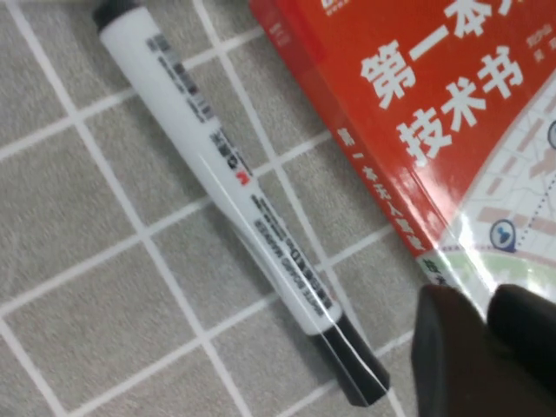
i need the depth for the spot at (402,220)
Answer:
17.3 cm.
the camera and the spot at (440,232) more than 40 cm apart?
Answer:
No.
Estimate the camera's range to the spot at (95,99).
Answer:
15.6 cm.
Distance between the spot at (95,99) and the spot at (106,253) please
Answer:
4.6 cm.
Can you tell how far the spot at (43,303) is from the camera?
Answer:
15.6 cm.
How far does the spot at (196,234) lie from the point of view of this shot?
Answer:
16.6 cm.
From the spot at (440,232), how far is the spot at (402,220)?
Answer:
1.2 cm.
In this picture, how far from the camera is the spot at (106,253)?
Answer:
16.0 cm.
